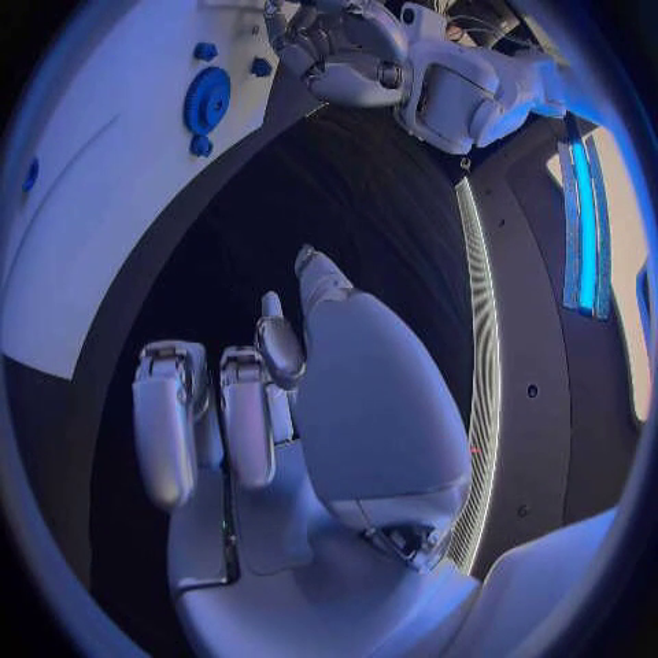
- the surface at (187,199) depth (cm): 19.0
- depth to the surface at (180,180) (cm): 14.8
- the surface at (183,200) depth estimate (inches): 7.1
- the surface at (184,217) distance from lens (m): 0.205
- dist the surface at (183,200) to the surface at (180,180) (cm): 4.1
